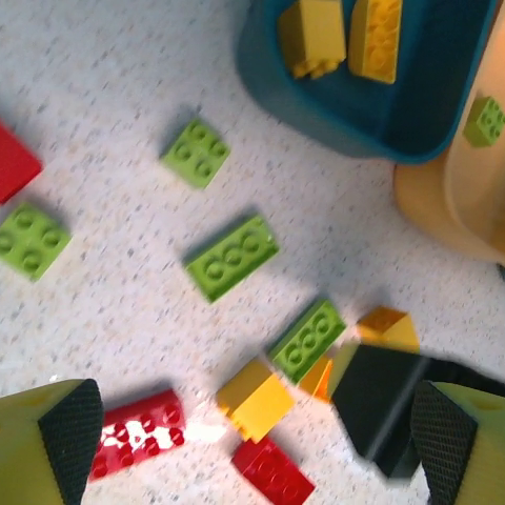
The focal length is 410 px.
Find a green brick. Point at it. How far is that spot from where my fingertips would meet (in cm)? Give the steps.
Where the fingertips would meet: at (256, 402), depth: about 9.3 cm
Green brick: at (483, 120), depth: about 36.0 cm
Forward = object depth - fingertip depth = 36.0 - 9.3 = 26.7 cm
Right of the fingertips: about 20.5 cm
Down from the fingertips: about -15.1 cm
Straight-line distance = sqrt(forward^2 + right^2 + down^2) = sqrt(26.7^2 + 20.5^2 + (-15.1)^2) = 36.9 cm
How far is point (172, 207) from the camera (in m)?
0.27
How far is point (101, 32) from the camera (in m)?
0.24
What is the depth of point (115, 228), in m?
0.25
